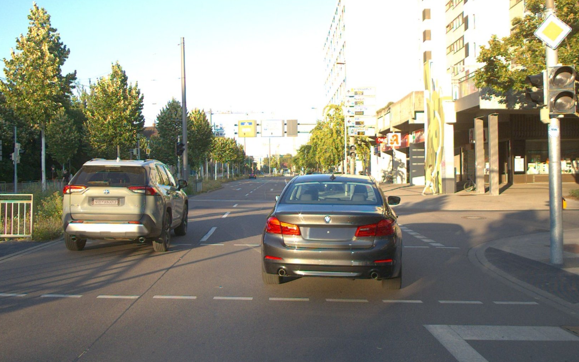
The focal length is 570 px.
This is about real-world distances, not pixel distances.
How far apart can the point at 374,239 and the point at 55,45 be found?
51.8 ft

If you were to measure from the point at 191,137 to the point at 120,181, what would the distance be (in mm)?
35552

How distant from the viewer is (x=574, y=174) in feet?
136

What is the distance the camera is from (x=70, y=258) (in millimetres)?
9766

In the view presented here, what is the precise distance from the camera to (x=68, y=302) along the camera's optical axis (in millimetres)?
6691

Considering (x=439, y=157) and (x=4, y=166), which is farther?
(x=4, y=166)

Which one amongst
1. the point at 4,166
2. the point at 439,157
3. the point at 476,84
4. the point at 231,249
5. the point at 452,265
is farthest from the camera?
the point at 4,166

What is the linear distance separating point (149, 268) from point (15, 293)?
7.33ft

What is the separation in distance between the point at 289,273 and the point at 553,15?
6.29 m

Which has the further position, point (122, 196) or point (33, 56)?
point (33, 56)

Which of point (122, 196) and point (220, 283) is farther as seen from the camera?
point (122, 196)

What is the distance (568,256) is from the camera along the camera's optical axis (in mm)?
10077

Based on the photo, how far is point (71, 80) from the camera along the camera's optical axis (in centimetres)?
1947

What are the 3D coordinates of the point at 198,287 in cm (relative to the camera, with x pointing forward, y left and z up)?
(749, 119, -133)

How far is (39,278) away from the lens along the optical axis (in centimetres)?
794

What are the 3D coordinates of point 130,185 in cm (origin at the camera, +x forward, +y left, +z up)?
(966, 269, -8)

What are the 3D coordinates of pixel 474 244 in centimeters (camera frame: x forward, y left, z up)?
(1237, -394, -128)

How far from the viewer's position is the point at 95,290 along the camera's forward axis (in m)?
7.37

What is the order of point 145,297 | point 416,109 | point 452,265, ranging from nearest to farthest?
1. point 145,297
2. point 452,265
3. point 416,109

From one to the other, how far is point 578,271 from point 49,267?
8.11m

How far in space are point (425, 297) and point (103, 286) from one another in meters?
4.18

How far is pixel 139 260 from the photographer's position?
9.71m

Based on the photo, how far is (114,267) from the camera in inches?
356
